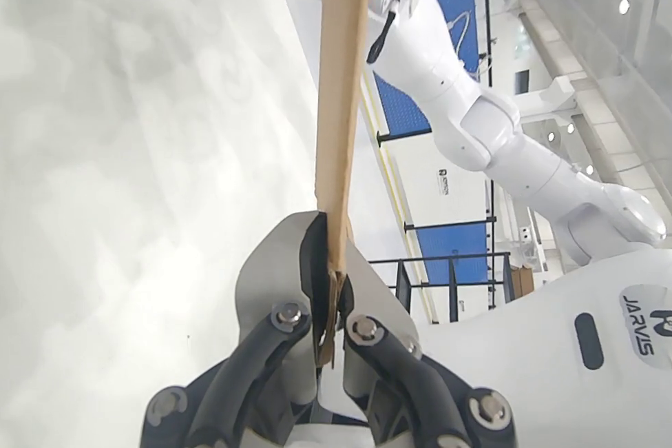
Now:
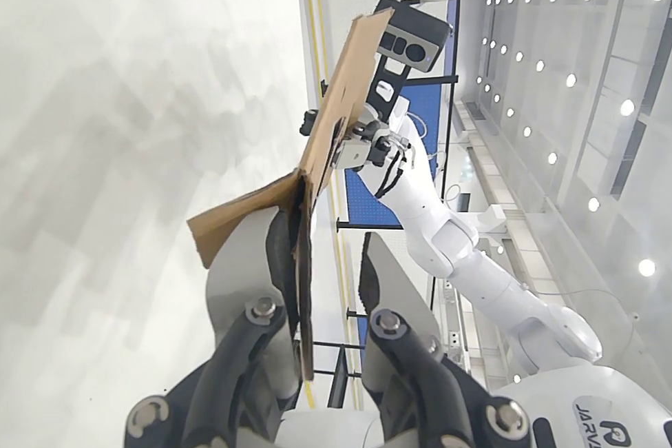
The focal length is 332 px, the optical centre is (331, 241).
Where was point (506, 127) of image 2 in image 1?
out of view
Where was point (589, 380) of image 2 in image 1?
[644, 267]
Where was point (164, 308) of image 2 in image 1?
[164, 265]
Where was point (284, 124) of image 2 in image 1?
[264, 46]
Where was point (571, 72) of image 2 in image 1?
out of view
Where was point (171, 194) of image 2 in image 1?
[137, 156]
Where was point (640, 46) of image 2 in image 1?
out of view
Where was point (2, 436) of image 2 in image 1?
[28, 399]
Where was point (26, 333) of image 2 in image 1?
[22, 314]
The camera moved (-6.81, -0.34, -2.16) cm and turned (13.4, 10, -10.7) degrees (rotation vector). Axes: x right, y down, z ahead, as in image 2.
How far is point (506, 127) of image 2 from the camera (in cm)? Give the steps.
Same point in image 1: out of view, so can't triangulate
Depth by eye ≈ 641.3 cm
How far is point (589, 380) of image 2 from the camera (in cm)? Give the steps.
Same point in image 1: (644, 267)
Lens distortion: too large to triangulate
Depth by eye ≈ 44.0 cm
